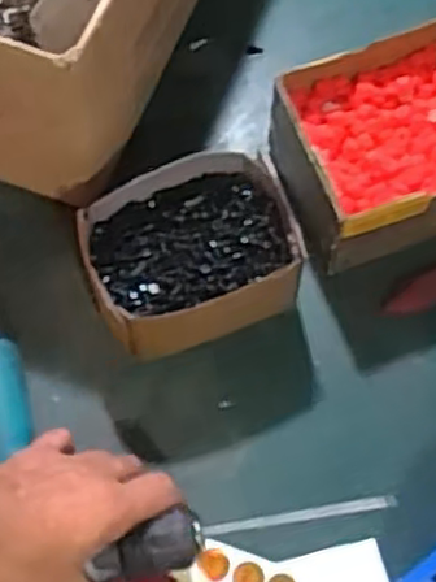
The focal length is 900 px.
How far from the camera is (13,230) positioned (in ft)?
2.407

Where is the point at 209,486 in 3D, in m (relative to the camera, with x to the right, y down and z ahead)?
(-0.006, 0.138, 0.655)

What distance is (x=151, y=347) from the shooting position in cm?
66.6

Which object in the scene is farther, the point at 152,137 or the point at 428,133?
the point at 152,137

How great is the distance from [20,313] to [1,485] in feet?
0.644

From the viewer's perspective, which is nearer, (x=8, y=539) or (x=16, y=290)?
(x=8, y=539)

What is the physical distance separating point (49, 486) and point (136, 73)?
12.22 inches

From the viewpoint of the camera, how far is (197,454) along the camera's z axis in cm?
66.3

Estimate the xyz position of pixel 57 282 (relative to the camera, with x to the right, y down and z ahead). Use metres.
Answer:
(-0.125, -0.007, 0.713)

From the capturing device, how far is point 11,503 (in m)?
0.523

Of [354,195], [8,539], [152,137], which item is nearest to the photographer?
[8,539]

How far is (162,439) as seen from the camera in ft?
2.188

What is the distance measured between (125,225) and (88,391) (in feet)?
0.415

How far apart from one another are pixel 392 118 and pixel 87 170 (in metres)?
0.239

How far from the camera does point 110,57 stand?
0.593 metres

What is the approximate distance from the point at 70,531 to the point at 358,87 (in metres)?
0.388

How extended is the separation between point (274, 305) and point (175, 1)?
0.256 m

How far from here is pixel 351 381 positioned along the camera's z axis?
0.680 m

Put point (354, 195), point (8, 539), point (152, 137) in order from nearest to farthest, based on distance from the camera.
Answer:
point (8, 539), point (354, 195), point (152, 137)

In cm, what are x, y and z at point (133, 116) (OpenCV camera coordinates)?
(-6.8, -13.9, 71.4)

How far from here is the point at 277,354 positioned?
0.685 m

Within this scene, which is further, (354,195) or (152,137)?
(152,137)

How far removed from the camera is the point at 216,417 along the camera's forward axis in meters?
0.672
